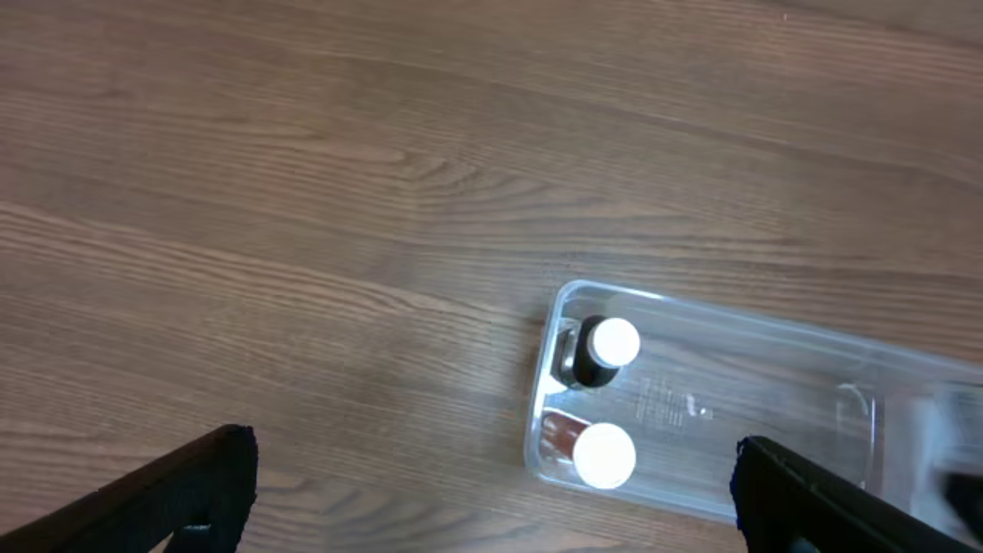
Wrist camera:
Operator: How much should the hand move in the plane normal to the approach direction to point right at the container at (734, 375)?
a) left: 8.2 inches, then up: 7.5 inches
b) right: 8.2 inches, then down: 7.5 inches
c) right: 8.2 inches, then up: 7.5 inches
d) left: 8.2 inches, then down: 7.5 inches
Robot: b
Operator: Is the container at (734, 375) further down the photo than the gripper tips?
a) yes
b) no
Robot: b
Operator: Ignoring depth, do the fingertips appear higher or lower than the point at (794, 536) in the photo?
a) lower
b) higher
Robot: b
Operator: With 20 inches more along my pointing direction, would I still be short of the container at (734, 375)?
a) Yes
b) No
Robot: b
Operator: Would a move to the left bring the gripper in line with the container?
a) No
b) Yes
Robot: a
